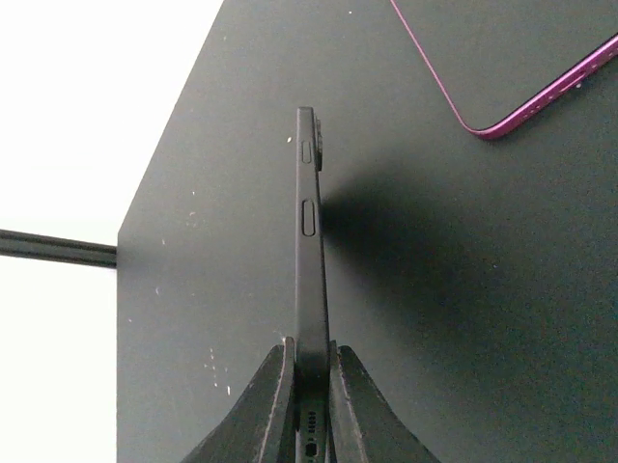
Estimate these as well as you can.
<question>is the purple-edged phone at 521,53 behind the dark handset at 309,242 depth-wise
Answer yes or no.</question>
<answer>yes</answer>
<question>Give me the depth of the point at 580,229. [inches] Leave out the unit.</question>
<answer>4.6</answer>
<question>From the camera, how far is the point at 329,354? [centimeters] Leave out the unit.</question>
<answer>8.2</answer>
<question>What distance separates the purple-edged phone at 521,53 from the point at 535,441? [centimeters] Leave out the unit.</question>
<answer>13.1</answer>
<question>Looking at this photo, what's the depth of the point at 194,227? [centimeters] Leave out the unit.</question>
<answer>36.6</answer>
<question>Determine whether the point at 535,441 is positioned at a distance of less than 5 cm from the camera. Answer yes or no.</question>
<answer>no</answer>
